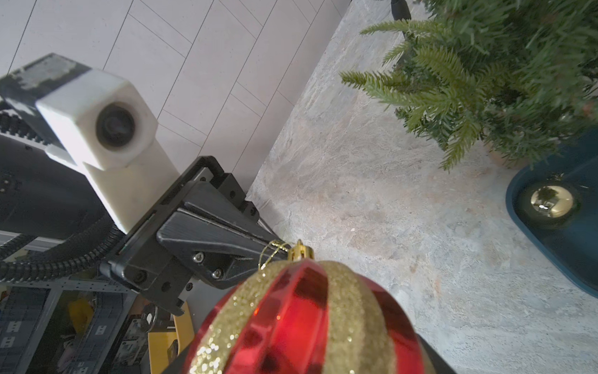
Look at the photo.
What's farther from the viewpoint: point [456, 122] or point [303, 73]?

Point [303, 73].

Which sits closer to the camera, point [218, 16] or point [559, 89], in this frame?

Point [559, 89].

Which is further off, point [516, 295] or point [127, 33]?

Point [127, 33].

Range to point [163, 264] in mm?

152 millimetres.

Could you tell me how far apart point [559, 89] and point [516, 295] really are in mm?

284 millimetres.

Can you measure point [303, 73] to point [456, 122] in mm?

688 millimetres.

